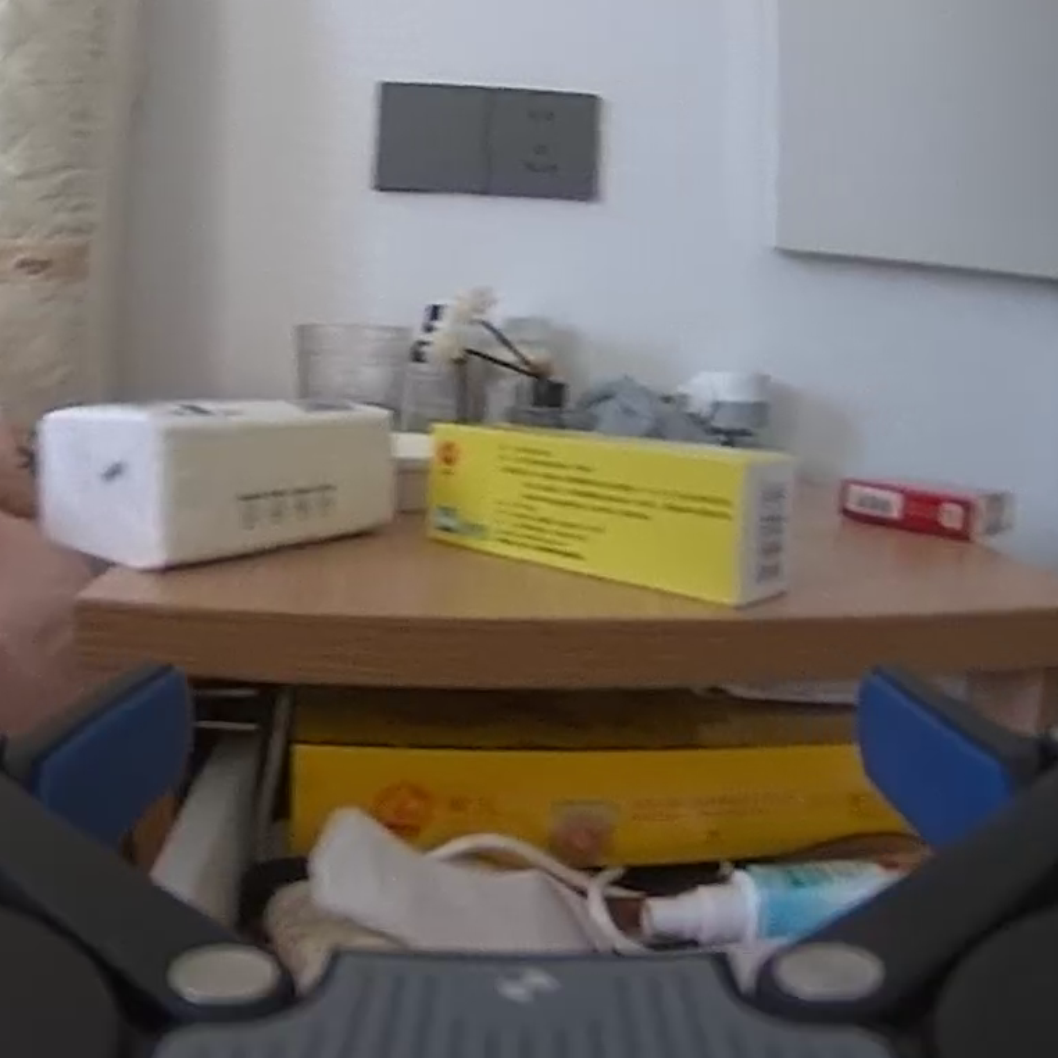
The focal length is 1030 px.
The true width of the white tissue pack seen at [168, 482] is 6.0 cm.
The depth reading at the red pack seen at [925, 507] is 50.8 cm.
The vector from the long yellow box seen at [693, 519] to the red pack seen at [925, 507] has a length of 20.6 cm.
